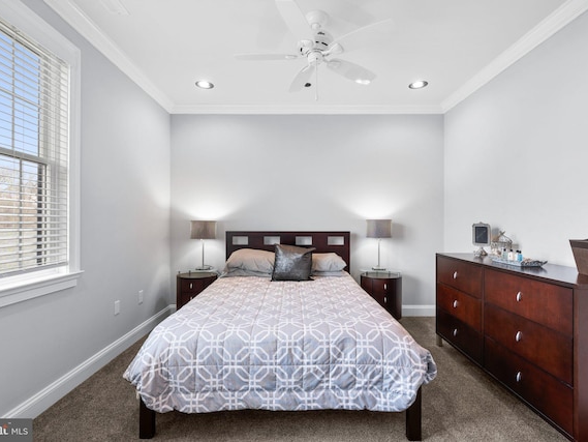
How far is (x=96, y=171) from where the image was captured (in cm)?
243

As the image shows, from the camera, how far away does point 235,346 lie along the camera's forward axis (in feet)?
5.54

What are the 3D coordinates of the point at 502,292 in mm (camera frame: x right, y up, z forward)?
(1450, -496, 2111)

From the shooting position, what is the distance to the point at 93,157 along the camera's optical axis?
2401 mm

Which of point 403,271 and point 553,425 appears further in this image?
point 403,271

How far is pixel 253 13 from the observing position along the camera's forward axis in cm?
216

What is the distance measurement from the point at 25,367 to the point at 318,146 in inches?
135

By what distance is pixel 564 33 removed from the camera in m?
2.19

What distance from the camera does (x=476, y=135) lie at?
3.25 m

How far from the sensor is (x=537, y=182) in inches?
96.2

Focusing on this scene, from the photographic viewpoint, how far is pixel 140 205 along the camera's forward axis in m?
3.13

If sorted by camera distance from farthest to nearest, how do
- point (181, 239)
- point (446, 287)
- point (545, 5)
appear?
point (181, 239) → point (446, 287) → point (545, 5)

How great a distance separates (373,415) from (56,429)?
6.25 ft

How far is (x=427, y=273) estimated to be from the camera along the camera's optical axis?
394 centimetres

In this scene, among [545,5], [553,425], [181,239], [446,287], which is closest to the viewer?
[553,425]

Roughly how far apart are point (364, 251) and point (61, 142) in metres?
3.29

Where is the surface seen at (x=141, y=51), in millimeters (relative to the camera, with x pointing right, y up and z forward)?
(-1344, 1488, 2636)

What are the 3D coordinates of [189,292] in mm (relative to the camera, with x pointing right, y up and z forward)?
(-1184, -807, 3405)

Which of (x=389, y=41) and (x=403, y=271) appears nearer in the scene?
(x=389, y=41)

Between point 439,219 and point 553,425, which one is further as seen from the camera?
point 439,219

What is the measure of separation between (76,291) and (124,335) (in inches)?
33.4

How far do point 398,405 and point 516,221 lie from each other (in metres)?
1.99

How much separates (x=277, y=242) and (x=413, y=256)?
1.78m
